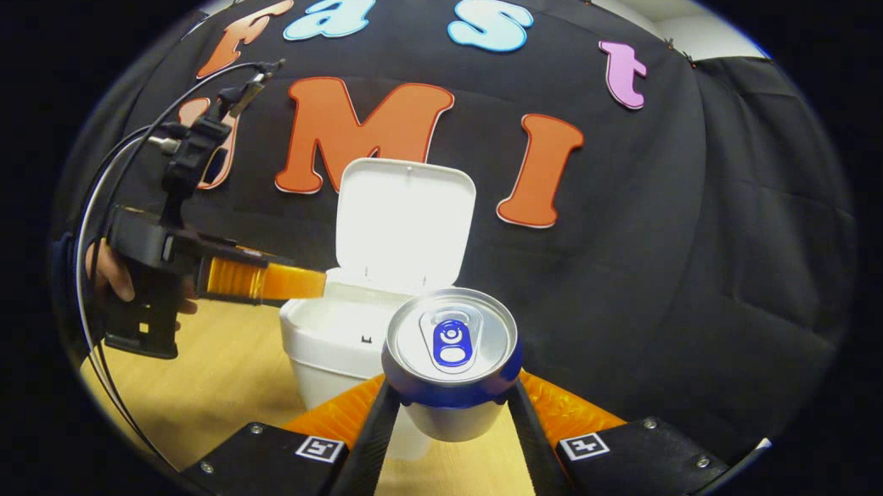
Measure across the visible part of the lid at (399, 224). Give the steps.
Physical span ~ 18.6 cm
Edge pixels: (337, 217), (468, 232)
Span in the image = sqrt((468 - 337)**2 + (232 - 217)**2) = 132 px
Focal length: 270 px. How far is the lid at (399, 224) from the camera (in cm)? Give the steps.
Depth = focal length * physical span / span in the image = 270 * 18.6 / 132 = 38.0 cm
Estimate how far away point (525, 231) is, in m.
0.623
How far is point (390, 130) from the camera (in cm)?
46.3
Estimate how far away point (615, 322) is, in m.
0.634
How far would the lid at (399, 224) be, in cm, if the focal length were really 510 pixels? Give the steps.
Depth = focal length * physical span / span in the image = 510 * 18.6 / 132 = 71.9 cm
